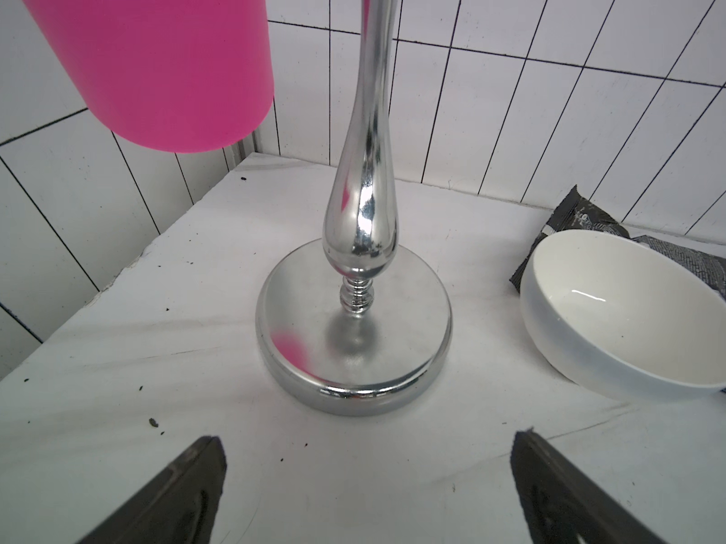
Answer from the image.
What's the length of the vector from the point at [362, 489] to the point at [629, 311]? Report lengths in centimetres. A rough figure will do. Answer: 22
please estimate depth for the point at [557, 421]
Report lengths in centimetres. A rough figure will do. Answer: 20
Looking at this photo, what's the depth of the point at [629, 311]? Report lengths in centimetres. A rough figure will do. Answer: 23
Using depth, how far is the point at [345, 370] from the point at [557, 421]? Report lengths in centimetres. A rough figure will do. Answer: 14
